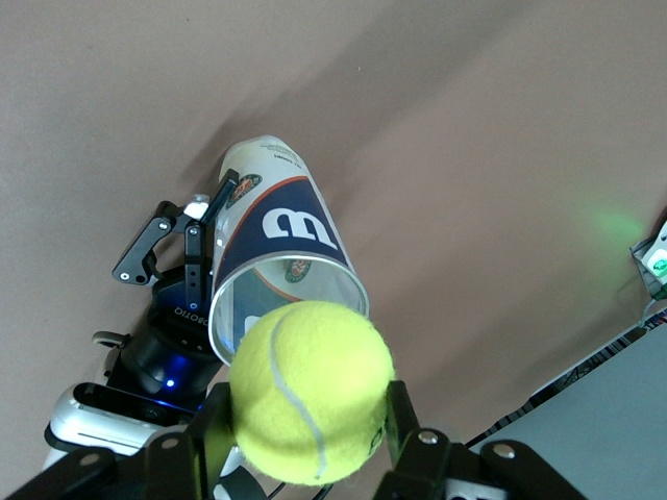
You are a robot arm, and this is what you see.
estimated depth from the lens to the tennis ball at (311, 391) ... 13cm
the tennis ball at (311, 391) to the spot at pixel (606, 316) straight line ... 68cm
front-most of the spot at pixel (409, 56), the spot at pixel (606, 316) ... the spot at pixel (409, 56)
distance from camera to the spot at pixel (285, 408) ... 13cm
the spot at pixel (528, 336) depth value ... 62cm
